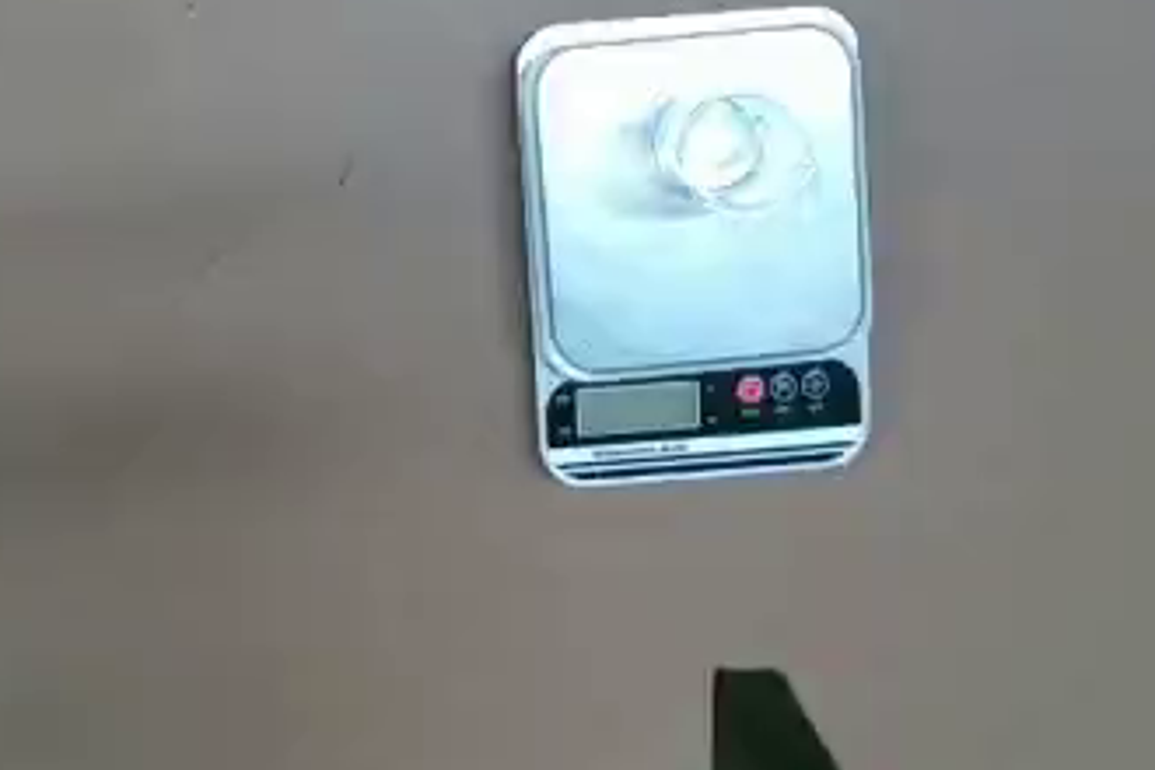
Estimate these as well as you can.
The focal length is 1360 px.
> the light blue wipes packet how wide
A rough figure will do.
No light blue wipes packet in view, so I can't say.
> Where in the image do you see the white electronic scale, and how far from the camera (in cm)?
[691, 246], 58 centimeters
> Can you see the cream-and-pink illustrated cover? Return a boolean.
False
